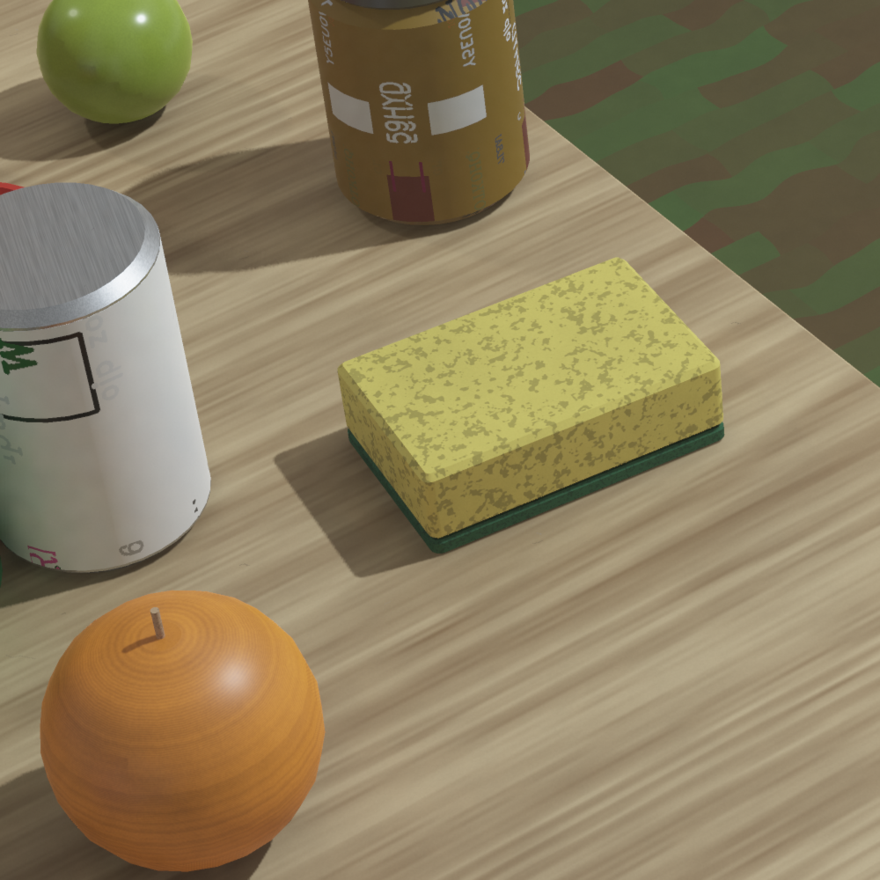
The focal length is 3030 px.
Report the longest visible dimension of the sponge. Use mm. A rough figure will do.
117 mm

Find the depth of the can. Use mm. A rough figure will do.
940 mm

